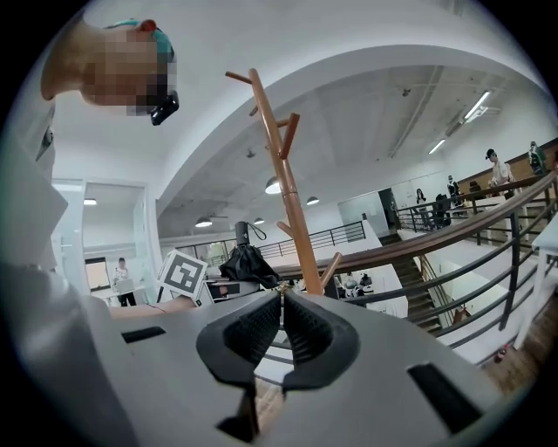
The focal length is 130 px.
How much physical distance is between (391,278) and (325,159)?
4144 millimetres

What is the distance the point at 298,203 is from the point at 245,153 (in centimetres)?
314.2

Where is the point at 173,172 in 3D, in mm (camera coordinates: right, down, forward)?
(-1334, -625, 1292)

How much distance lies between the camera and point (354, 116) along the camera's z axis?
2464 mm

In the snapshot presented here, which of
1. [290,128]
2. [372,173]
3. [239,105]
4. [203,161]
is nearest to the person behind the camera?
[290,128]

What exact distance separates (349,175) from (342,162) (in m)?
0.724

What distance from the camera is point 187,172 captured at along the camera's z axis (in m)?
1.321

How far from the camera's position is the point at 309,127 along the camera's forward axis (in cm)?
277.6

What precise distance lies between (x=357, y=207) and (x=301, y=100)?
493.1 cm

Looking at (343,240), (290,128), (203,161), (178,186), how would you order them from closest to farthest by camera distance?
1. (290,128)
2. (203,161)
3. (178,186)
4. (343,240)

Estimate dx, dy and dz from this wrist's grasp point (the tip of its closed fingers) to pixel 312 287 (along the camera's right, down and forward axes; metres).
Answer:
(0.067, 0.075, 0.137)

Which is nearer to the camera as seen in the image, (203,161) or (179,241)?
(203,161)

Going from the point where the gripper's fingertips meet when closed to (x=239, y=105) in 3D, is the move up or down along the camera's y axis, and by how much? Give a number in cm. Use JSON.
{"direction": "up", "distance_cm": 97.8}

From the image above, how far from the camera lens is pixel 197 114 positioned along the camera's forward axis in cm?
112.1

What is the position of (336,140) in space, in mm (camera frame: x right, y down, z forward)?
(1588, -2425, 3358)

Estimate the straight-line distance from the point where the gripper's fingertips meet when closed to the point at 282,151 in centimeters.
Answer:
25.6

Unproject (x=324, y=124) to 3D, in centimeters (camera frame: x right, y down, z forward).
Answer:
(104.6, -243.3, 271.4)

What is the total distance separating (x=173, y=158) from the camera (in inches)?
53.26

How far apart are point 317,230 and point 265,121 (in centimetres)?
606.5

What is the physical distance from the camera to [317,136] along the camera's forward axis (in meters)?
3.103

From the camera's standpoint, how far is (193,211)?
4.184m

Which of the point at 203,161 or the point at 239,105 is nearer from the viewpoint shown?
the point at 239,105

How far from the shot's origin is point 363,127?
282.6 centimetres

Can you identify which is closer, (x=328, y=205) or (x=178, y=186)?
(x=178, y=186)

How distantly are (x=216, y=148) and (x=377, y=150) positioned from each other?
5.367 metres

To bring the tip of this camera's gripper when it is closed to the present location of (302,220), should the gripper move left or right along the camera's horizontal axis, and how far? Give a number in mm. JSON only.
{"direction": "right", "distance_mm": 46}

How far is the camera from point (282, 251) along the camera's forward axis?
6.360 metres
